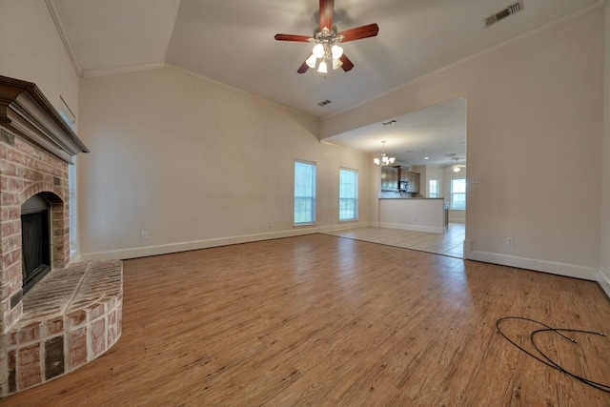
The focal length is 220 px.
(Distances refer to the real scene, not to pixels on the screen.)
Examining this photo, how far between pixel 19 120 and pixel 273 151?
164 inches

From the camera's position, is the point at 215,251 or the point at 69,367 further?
the point at 215,251

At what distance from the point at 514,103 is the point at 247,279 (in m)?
4.36

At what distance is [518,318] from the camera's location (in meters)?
1.75

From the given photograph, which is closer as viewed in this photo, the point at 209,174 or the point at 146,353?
the point at 146,353

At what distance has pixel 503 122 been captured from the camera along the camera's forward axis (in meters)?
3.16

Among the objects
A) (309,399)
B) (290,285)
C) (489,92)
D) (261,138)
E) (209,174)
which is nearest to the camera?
(309,399)

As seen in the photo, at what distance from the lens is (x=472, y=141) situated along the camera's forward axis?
3449mm

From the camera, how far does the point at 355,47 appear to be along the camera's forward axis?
129 inches

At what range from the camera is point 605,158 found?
2.42m

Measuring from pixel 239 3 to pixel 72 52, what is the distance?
221 centimetres

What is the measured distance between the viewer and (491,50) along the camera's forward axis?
10.6ft

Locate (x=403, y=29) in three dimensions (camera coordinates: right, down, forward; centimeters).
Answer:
(134, -238, 297)

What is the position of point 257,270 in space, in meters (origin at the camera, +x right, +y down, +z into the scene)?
(-0.64, 0.91, 2.97)

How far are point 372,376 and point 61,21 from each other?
429 centimetres

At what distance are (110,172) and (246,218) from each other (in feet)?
7.79

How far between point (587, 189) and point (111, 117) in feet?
21.2

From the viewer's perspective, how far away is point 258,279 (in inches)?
103

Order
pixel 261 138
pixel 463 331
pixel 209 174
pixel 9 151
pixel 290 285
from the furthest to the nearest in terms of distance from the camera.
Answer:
pixel 261 138 > pixel 209 174 > pixel 290 285 > pixel 463 331 > pixel 9 151

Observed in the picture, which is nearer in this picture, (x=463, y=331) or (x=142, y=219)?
(x=463, y=331)

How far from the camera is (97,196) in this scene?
3.21 m

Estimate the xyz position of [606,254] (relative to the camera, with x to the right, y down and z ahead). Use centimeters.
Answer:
(323, 54, 233)

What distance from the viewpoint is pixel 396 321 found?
5.61 ft
